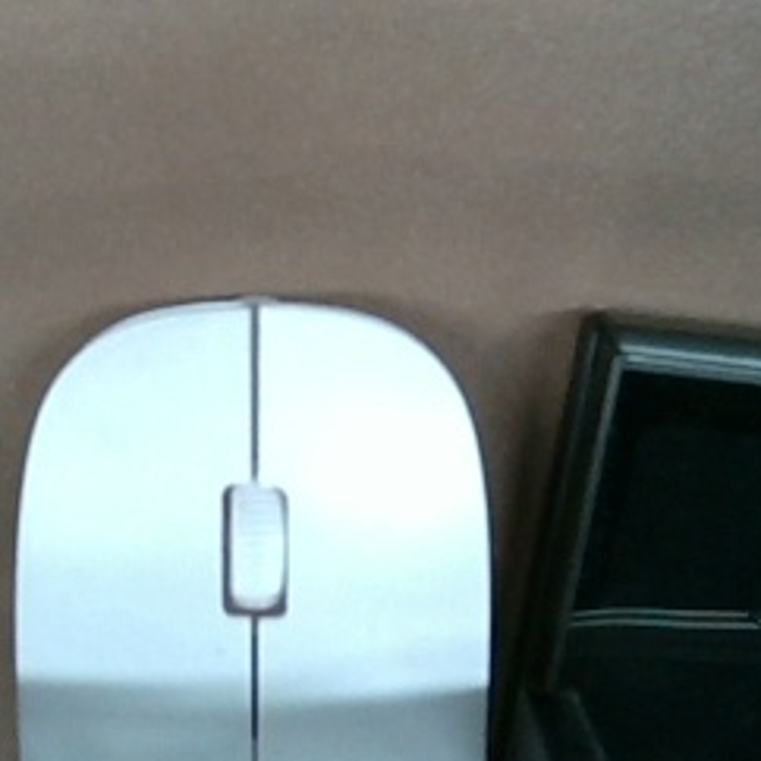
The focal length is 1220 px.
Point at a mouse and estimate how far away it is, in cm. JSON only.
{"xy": [256, 511], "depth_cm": 13.8}
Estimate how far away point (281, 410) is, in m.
0.14
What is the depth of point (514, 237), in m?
0.15
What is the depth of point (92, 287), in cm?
15.3
